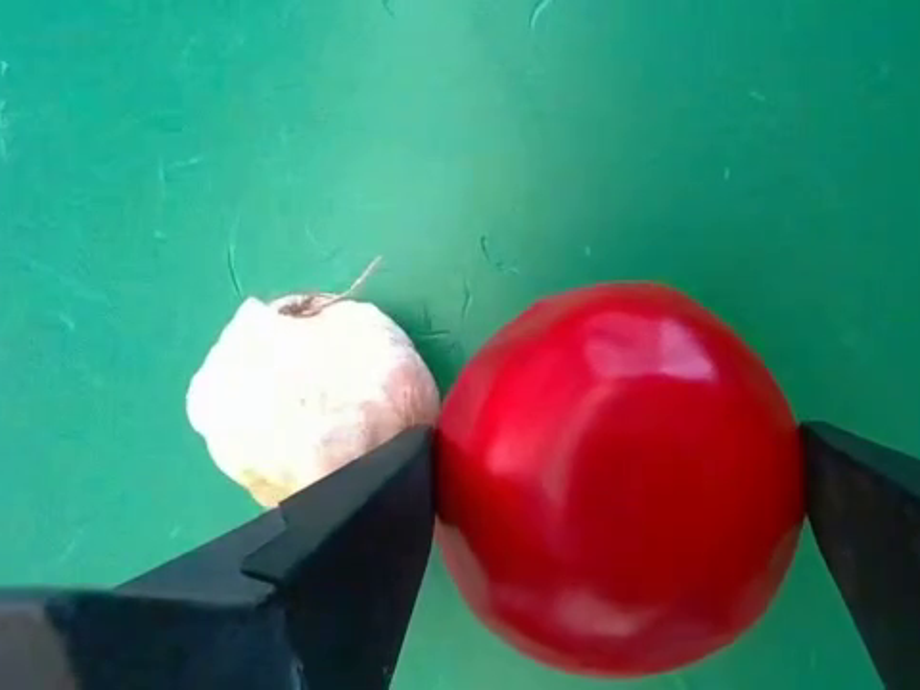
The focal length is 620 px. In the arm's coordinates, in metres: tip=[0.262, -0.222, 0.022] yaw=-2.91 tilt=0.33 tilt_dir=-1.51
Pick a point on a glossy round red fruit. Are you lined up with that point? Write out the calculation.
Glossy round red fruit: pixel (612, 472)
Spot straight below the gripper: (612, 460)
Gap right in the image ~ -0.003 m
Gap up in the image ~ 0.003 m
Image right, in the arm's axes = (cos(yaw), sin(yaw)) = (cos(-2.91), sin(-2.91)) = (-0.973, -0.230)
Image up, in the arm's axes = (-sin(yaw), cos(yaw)) = (0.230, -0.973)
Move = gap right * image right + gap up * image up = -0.003 * (-0.973, -0.230) + 0.003 * (0.230, -0.973) = (0.004, -0.002) m
New position = tip + move = (0.262, -0.222) + (0.004, -0.002) = (0.266, -0.224) m
Length of the move = sqrt(0.004**2 + (-0.002)**2) = 0.004 m
Lined up (within 0.02 m)? 0.004 < 0.02, so yes
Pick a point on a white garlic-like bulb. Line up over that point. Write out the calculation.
White garlic-like bulb: pixel (305, 391)
Spot straight below the gripper: (612, 460)
Gap right in the image ~ -0.051 m
Gap up in the image ~ 0.013 m
Image right, in the arm's axes = (cos(yaw), sin(yaw)) = (cos(-2.91), sin(-2.91)) = (-0.973, -0.230)
Image up, in the arm's axes = (-sin(yaw), cos(yaw)) = (0.230, -0.973)
Move = gap right * image right + gap up * image up = -0.051 * (-0.973, -0.230) + 0.013 * (0.230, -0.973) = (0.053, -0.001) m
New position = tip + move = (0.262, -0.222) + (0.053, -0.001) = (0.315, -0.223) m
Length of the move = sqrt(0.053**2 + (-0.001)**2) = 0.053 m
Already lined up (within 0.02 m)? 0.053 >= 0.02, so no
